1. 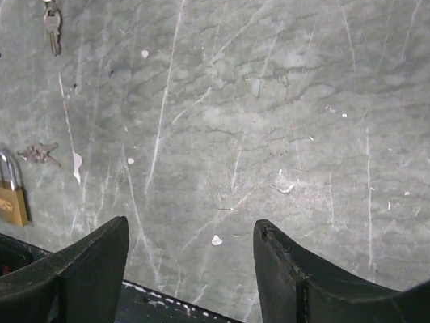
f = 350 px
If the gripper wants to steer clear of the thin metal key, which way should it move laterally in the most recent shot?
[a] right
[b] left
a
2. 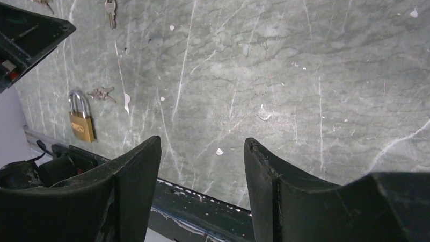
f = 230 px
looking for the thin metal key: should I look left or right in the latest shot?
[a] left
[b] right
a
